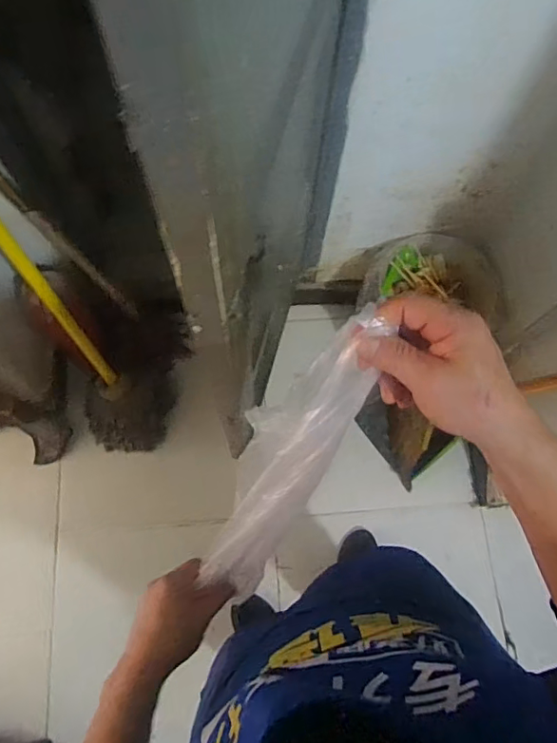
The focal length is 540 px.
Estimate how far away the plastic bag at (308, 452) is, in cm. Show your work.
Edges: (367, 307), (212, 583)
Actual size ~ 29.6 cm
Size in pixels = sqrt((367 - 212)**2 + (583 - 307)**2) = 317 px
Depth = focal length * actual size / size in pixels = 540 * 29.6 / 317 = 50.4 cm
